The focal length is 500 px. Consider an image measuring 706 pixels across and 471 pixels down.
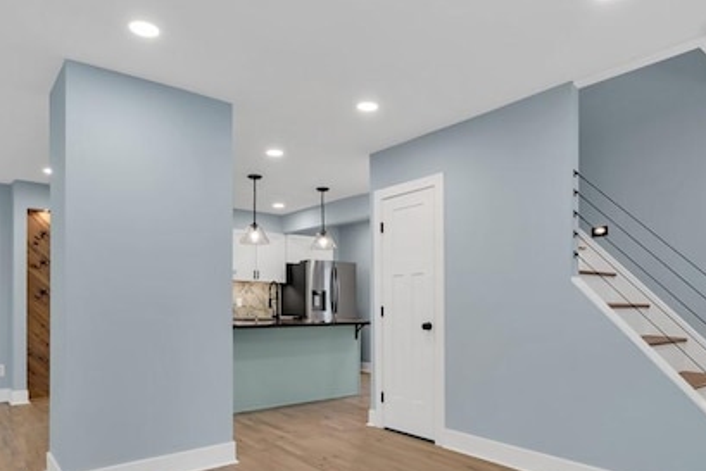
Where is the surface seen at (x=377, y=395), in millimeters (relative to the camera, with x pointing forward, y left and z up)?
(4569, -221, -1513)

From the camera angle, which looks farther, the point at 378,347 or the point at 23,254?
the point at 23,254

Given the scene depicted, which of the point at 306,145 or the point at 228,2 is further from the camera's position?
the point at 306,145

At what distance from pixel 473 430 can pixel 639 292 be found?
1669 millimetres

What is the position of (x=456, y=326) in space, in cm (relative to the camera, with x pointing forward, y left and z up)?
(398, -82, -74)

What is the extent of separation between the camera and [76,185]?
3.01m

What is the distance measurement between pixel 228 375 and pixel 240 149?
7.50ft

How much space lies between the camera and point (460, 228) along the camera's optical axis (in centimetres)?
407

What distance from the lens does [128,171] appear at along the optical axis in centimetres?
322

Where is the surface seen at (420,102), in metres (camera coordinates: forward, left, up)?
(3.78, -0.48, 0.95)

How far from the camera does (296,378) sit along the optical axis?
550 centimetres

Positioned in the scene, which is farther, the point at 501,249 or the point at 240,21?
the point at 501,249

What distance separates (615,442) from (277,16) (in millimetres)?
3095

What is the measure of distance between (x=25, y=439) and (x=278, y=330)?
2.51 meters

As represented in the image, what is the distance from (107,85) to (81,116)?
0.27 meters

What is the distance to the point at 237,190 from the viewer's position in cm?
662

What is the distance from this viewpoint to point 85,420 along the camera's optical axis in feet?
9.44

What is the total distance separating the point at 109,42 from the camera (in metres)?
2.87

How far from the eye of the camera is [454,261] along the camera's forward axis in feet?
13.3

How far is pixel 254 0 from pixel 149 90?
1.24m

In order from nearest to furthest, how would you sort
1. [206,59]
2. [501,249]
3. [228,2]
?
[228,2] → [206,59] → [501,249]

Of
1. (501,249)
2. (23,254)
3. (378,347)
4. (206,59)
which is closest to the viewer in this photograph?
(206,59)

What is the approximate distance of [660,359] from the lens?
9.41 ft
